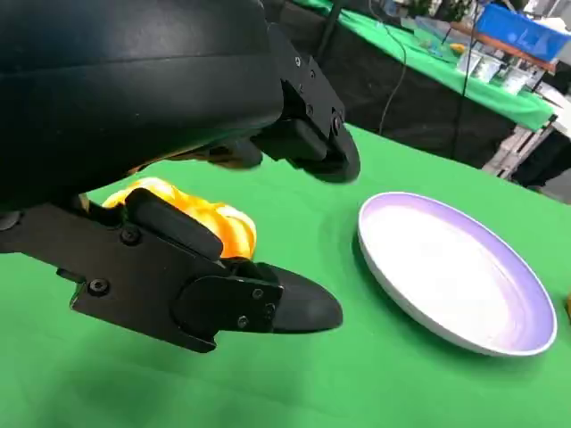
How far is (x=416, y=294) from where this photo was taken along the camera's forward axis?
313mm

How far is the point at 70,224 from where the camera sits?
0.08m

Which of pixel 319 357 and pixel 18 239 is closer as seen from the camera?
pixel 18 239

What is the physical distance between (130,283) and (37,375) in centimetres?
14.3

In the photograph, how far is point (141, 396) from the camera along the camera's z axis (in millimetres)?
182

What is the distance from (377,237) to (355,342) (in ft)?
0.43

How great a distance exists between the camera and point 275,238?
12.30 inches

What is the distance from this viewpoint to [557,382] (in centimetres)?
28.4

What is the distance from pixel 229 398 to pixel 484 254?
31.5 centimetres

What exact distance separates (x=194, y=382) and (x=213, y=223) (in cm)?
9.9

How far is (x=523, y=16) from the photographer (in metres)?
0.93

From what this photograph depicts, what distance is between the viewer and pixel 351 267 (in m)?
0.32

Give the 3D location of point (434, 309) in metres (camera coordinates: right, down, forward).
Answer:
(0.125, 0.083, 0.305)

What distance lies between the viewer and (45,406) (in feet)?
0.55

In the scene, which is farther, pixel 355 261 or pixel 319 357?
pixel 355 261

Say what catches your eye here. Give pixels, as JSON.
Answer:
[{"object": "roll", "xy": [201, 218]}]

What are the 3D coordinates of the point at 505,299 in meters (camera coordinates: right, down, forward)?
(0.214, 0.084, 0.346)
